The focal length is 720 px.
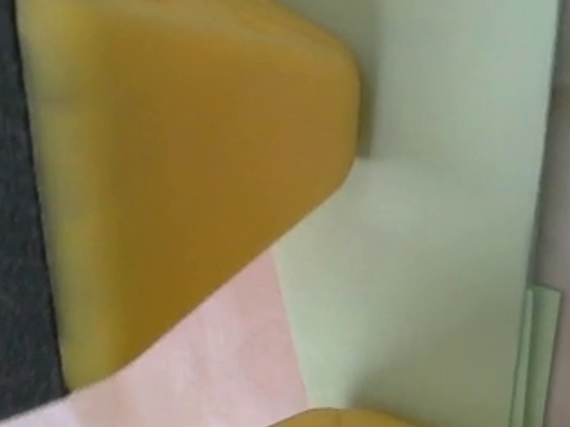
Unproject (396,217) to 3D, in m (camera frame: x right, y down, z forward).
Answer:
(0.013, 0.000, 0.083)

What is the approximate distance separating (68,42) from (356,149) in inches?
1.71

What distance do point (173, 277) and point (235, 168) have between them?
11mm

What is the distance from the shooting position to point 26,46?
0.046m

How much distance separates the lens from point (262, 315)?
0.102m

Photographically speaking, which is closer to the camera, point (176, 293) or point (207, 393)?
point (176, 293)

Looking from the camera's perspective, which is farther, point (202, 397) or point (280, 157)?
point (202, 397)

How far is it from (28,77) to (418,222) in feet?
0.156

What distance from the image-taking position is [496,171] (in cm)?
7.3

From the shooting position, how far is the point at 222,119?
6.2 centimetres

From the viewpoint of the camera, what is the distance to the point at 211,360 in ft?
0.364

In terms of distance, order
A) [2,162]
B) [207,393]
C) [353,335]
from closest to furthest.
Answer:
[2,162] → [353,335] → [207,393]

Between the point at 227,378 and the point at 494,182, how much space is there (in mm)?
54

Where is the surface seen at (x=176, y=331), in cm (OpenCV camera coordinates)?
(-1.7, 1.9, 11.6)

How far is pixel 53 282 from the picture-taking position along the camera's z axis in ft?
0.170

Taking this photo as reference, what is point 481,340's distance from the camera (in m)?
0.078

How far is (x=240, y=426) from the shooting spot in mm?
109

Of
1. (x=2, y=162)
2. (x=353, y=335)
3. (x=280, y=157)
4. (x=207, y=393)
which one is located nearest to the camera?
(x=2, y=162)

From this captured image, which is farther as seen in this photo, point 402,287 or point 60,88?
point 402,287

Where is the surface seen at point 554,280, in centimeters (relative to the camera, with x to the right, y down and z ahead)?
(2.8, 0.7, 7.2)

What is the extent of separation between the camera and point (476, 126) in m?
0.074
